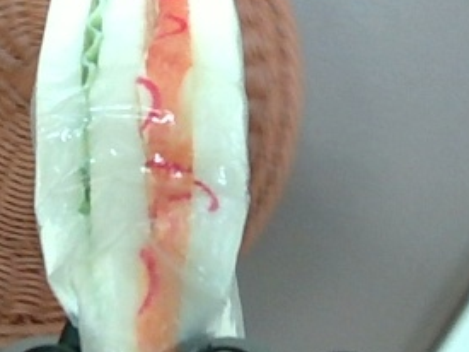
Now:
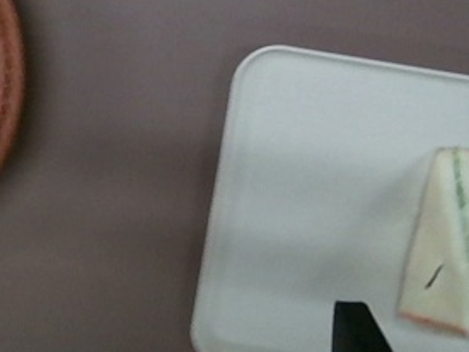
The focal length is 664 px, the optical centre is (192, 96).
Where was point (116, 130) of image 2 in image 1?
[327, 273]
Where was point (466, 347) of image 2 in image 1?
out of view
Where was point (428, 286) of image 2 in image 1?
out of view
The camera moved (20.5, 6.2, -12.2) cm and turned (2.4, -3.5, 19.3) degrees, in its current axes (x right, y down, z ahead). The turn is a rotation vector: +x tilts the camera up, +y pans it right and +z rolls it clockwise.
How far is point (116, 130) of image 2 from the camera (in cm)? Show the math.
Same point in image 1: (327, 273)
Lens distortion: small
Without the rotation = (327, 273) rotated by (-2.4, 3.5, -19.3) degrees = (428, 243)
Disparity in x = 428 − 116 = 312 px
Pixels from centre = 428 − 192 = 236 px
Depth = (focal length × move right − pixels from centre × move ahead) ÷ disparity = (664 × 20.5 − 236 × (-12.2)) ÷ 312 = (13612 − (-2879.2)) ÷ 312 = 16491.2 ÷ 312 = 52.9 cm
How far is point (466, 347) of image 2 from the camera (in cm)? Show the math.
Same point in image 1: out of view, so can't triangulate
Estimated depth ≈ 53.1 cm
